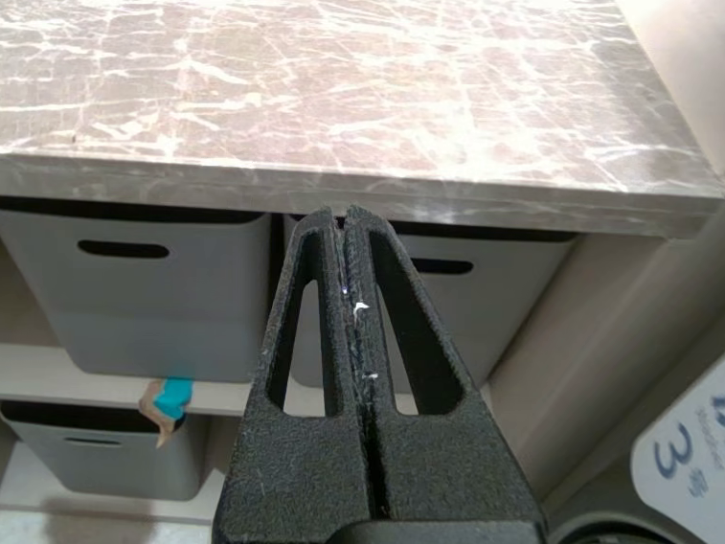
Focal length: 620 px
the spot at (56, 496) depth (from camera): 102 cm
the spot at (342, 34) depth estimate: 47 cm
depth at the spot at (156, 509): 104 cm
the spot at (57, 31) camera distance: 44 cm
range the spot at (57, 31) to the spot at (156, 509): 85 cm
